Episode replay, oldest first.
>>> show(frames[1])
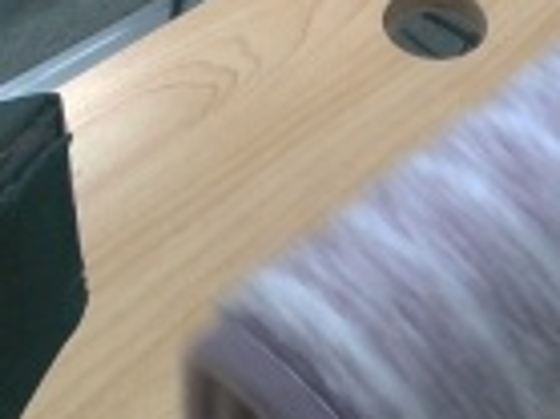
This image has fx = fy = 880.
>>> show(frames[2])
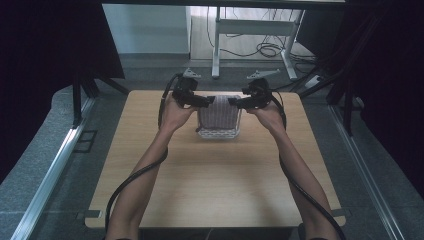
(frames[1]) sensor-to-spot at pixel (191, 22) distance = 41.7 centimetres.
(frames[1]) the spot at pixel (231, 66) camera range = 39.8 centimetres.
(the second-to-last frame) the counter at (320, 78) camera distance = 39.0 centimetres.
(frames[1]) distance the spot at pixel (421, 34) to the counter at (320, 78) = 5.8 centimetres.
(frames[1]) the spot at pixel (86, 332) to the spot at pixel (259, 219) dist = 7.7 centimetres.
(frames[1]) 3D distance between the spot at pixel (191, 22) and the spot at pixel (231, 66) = 3.7 centimetres.
